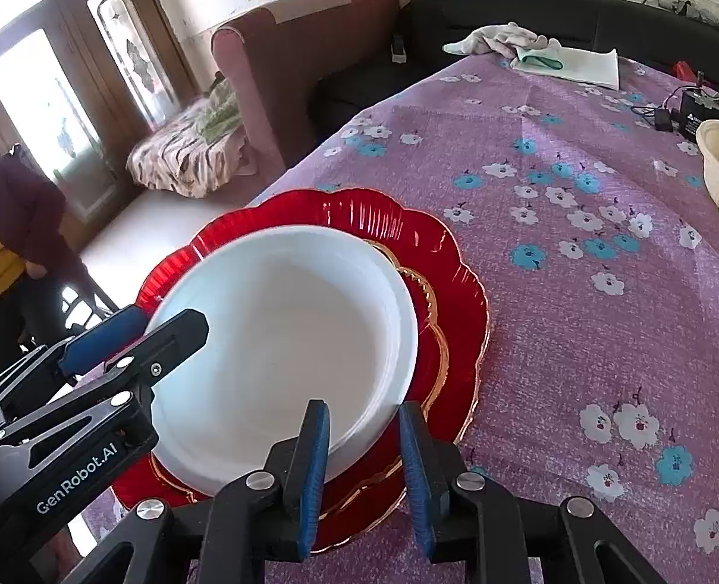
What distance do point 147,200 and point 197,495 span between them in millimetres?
2847

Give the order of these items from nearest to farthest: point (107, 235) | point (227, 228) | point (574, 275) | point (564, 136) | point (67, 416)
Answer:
point (67, 416) → point (574, 275) → point (227, 228) → point (564, 136) → point (107, 235)

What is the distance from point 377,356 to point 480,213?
157mm

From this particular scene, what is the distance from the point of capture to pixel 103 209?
7.726ft

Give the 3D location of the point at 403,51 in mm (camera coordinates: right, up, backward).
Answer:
(192, 1070, -1356)

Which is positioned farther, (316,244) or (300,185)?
(300,185)

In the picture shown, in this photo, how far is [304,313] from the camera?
169 mm

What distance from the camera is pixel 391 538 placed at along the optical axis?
12.5cm

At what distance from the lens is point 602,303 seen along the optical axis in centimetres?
17.8

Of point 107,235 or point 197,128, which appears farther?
point 107,235

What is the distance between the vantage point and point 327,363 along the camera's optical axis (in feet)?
0.51

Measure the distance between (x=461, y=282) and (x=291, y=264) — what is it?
79mm

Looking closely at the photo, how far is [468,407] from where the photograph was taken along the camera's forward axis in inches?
4.62

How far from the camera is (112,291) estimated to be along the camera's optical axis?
5.649 feet

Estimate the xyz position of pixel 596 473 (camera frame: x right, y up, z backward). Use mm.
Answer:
(106, -79, -123)

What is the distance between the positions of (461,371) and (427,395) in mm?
17

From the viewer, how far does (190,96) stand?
2674mm

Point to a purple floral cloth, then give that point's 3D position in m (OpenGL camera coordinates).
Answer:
(634, 322), at (0.156, -0.014, -0.164)
